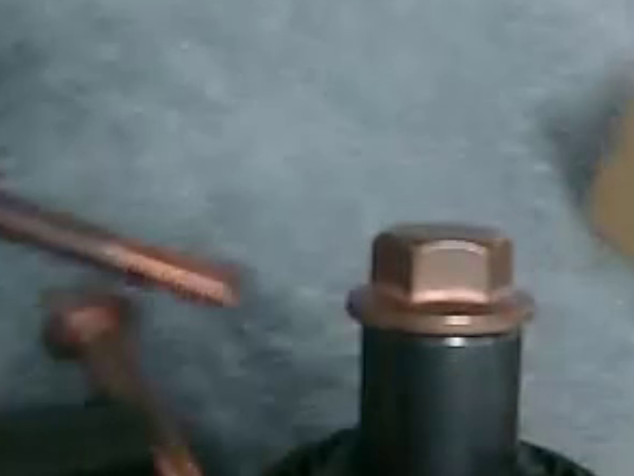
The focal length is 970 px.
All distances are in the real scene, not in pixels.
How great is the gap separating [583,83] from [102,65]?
0.496 feet

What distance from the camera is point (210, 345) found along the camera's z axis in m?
0.23

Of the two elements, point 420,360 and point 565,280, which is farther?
point 565,280

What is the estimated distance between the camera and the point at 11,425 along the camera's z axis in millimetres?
195

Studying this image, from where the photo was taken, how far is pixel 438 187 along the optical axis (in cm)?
27.7

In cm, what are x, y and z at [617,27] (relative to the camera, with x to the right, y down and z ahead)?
(11.0, -7.8, 35.0)

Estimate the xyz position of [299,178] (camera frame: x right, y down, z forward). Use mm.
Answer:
(-5, -16, 273)

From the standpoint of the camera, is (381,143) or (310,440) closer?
(310,440)

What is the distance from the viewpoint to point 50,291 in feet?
0.78

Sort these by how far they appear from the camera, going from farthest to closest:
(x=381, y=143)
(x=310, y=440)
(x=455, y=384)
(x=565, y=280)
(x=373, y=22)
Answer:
(x=373, y=22) → (x=381, y=143) → (x=565, y=280) → (x=310, y=440) → (x=455, y=384)

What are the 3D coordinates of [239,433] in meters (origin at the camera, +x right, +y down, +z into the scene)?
(-0.017, 0.042, 0.215)

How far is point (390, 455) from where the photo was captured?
110 millimetres

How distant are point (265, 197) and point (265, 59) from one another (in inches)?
2.38

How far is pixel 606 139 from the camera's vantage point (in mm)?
302

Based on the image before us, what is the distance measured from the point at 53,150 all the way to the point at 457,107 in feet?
0.38

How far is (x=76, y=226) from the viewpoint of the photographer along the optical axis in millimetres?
245

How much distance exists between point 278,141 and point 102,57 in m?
0.06

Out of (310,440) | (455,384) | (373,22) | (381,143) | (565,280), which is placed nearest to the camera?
(455,384)

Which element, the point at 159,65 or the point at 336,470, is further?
the point at 159,65

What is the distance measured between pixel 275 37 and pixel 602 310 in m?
0.14

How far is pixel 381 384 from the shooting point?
0.364 feet

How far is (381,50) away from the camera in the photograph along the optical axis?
1.049 ft

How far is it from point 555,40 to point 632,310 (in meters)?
0.12
